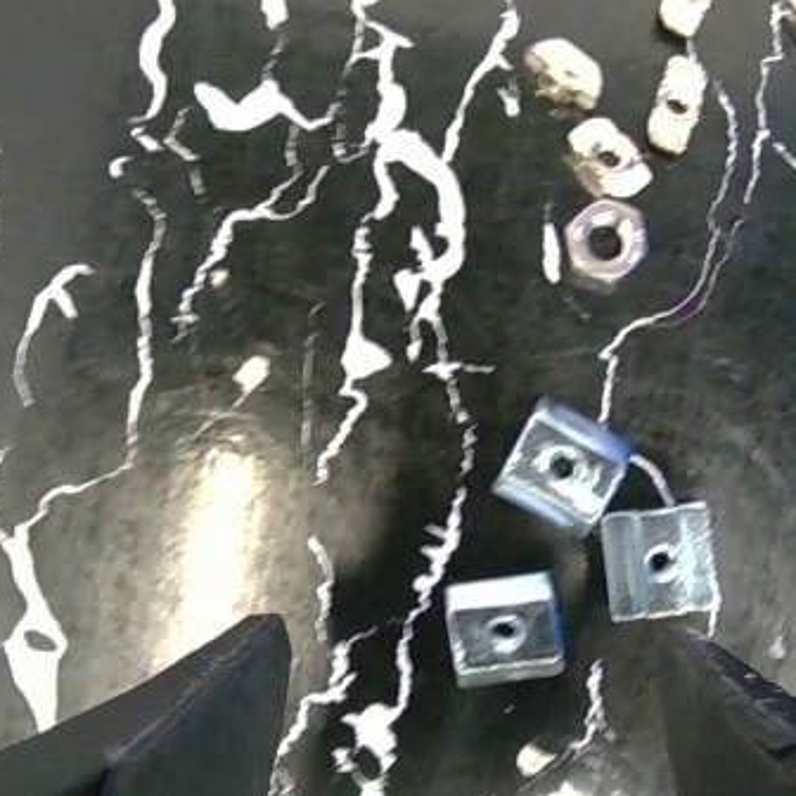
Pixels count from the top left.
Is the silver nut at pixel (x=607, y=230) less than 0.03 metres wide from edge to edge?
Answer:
yes
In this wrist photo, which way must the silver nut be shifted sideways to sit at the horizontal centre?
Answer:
left
